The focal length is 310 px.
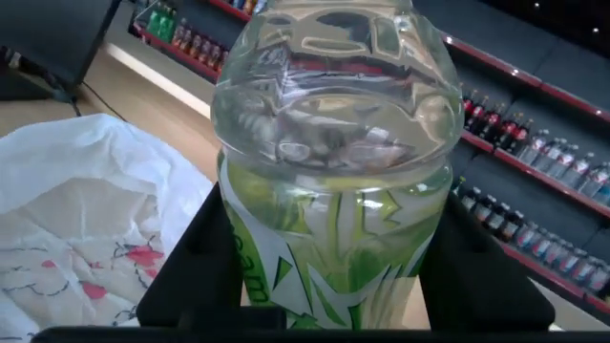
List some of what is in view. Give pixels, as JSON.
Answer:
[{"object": "bottle", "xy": [333, 191]}]

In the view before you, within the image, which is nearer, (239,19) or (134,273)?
(134,273)

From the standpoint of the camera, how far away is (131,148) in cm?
41.3

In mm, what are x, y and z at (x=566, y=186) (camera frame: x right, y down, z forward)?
(1348, 79, 1603)

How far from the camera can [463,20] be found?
1944mm

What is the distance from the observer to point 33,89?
60.5cm

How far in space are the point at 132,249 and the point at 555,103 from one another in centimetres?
205.9

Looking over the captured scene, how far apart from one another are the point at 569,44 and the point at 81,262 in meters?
2.299

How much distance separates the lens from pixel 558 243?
1.617 m

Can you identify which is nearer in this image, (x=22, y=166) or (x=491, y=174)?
(x=22, y=166)

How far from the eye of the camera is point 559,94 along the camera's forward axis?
62.20 inches

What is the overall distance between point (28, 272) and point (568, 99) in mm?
2083

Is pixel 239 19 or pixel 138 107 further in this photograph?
pixel 239 19

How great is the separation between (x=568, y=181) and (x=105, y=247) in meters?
2.045

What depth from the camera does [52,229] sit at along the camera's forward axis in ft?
1.183

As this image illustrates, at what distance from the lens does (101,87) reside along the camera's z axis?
25.94 inches

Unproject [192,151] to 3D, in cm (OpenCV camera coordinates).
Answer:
(-22.2, -3.9, 61.7)

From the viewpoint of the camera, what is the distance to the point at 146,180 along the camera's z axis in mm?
421
